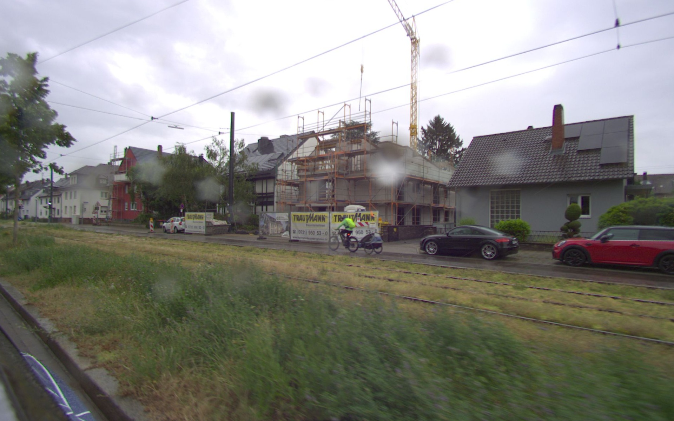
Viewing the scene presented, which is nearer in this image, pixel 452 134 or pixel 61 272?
pixel 61 272

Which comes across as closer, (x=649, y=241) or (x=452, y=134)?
(x=649, y=241)

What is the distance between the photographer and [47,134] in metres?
13.5

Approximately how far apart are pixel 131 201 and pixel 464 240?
1773 inches

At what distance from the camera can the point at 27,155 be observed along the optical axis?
1310 centimetres

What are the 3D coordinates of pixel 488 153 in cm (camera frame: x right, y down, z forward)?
(1129, -393, 2518)

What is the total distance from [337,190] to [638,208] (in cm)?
2121

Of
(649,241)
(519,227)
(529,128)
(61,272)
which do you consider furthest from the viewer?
(529,128)

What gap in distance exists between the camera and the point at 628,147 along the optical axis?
63.6 ft

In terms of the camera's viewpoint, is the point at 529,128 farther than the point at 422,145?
No

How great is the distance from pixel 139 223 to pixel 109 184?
14480 mm

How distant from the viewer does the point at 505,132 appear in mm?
26437

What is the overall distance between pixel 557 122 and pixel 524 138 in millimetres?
2941

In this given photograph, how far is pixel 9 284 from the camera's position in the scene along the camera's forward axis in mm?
6655

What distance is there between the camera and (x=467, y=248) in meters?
14.5

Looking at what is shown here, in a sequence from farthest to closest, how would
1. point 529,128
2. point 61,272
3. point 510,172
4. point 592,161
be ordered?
point 529,128
point 510,172
point 592,161
point 61,272

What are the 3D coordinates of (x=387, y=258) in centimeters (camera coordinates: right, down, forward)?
(212, 183, 1332)

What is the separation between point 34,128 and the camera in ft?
46.8

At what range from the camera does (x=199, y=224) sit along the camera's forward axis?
99.3ft

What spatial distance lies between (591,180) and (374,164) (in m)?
14.9

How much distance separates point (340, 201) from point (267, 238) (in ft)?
21.9

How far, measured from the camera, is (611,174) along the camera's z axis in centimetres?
1830

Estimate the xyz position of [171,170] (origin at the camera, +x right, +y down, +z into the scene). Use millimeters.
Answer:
(-16951, -3991, 37037)
